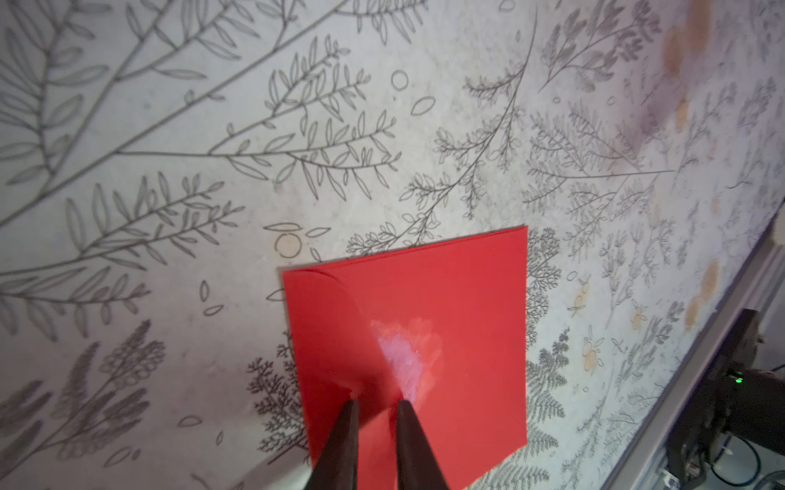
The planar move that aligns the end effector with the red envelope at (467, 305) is 3.5 cm right and 1.8 cm up.
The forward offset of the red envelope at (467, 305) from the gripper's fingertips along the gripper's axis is 3.1 cm.
